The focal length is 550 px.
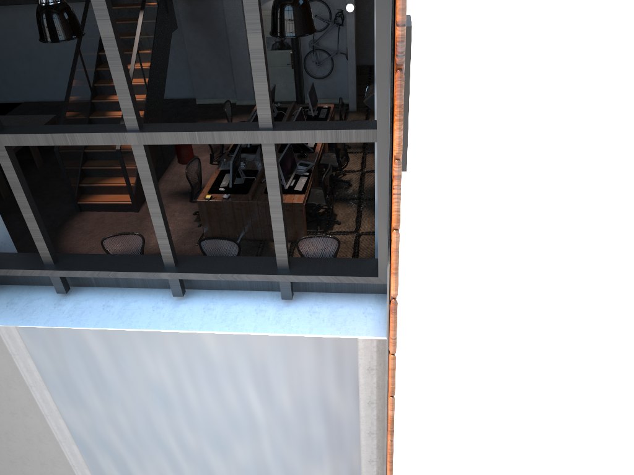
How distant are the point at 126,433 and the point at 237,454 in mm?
934

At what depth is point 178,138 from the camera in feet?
8.17

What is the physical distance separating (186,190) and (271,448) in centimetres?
712

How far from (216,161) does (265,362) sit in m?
7.26

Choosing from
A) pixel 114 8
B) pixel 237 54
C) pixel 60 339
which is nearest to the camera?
pixel 60 339

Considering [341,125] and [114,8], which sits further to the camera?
[114,8]

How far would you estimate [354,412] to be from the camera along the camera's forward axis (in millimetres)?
4042

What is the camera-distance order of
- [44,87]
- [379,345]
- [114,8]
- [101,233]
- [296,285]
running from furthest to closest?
[44,87] > [114,8] > [101,233] > [379,345] > [296,285]

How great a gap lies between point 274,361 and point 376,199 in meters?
1.49

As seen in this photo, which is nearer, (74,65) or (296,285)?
(296,285)

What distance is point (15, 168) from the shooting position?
273 centimetres

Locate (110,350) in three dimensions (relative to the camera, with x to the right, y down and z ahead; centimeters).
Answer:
(-148, 81, 394)

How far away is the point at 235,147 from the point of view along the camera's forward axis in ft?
34.2

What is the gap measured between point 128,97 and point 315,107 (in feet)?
30.3

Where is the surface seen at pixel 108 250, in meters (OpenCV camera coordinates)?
(-2.90, 0.18, 7.65)

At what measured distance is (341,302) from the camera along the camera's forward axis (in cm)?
302

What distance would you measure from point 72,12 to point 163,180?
228 inches

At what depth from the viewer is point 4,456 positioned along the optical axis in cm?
494

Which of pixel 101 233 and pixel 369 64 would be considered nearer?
pixel 101 233

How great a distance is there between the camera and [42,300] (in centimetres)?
319

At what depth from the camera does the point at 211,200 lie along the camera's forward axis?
884 centimetres

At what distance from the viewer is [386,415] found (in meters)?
4.02

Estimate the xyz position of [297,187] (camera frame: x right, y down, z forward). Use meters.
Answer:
(-0.32, -0.81, 8.95)
